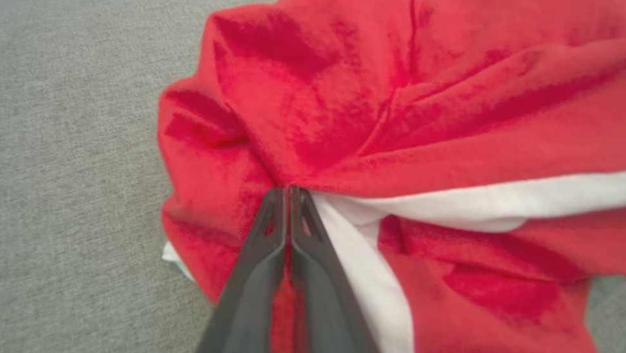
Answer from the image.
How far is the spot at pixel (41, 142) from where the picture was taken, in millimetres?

About 125 mm.

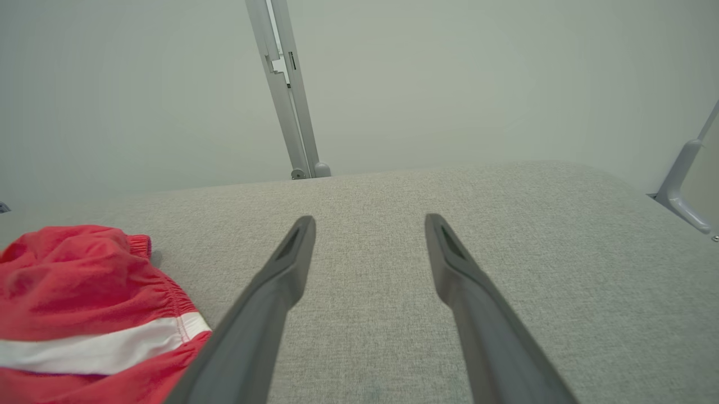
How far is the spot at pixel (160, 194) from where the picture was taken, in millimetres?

About 414 mm.

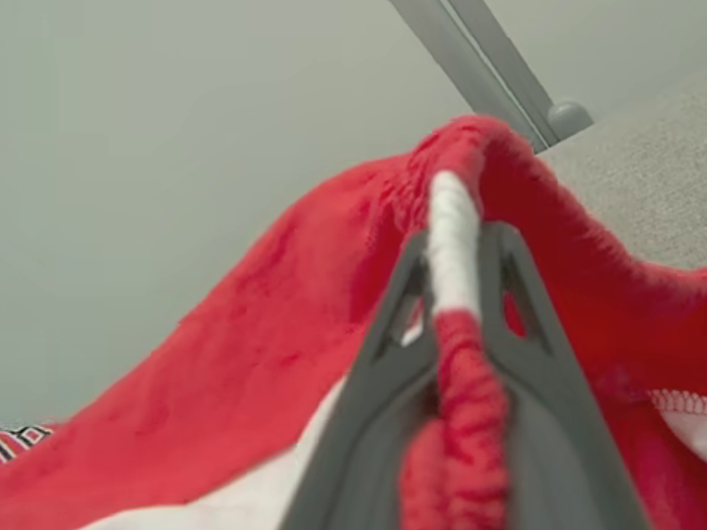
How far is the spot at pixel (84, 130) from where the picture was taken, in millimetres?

About 848 mm.

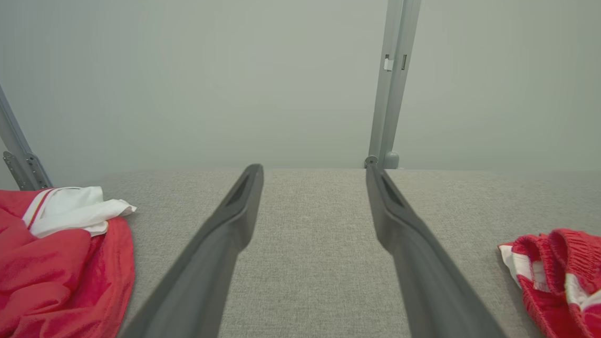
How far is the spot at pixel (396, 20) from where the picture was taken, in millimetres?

About 541 mm.

